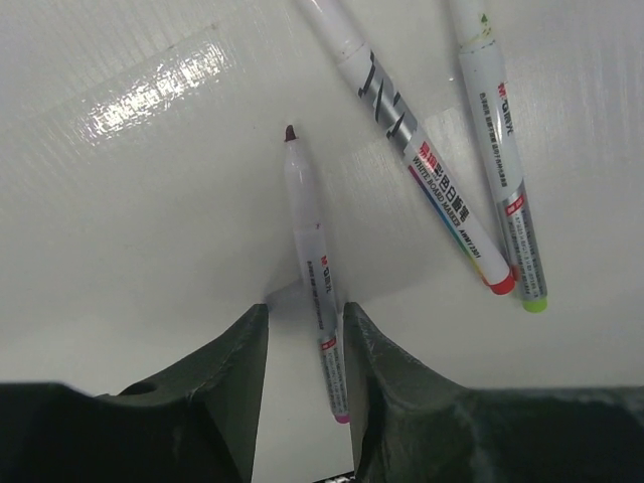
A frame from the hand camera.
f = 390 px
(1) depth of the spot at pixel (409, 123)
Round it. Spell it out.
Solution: eleven centimetres
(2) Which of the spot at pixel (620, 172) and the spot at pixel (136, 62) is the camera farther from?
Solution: the spot at pixel (620, 172)
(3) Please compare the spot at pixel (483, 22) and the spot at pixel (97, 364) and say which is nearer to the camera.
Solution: the spot at pixel (483, 22)
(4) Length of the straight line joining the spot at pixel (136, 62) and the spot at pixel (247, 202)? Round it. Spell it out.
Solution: five centimetres
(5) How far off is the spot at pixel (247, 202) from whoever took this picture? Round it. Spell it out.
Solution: thirteen centimetres
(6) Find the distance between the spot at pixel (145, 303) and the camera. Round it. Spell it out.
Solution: fifteen centimetres
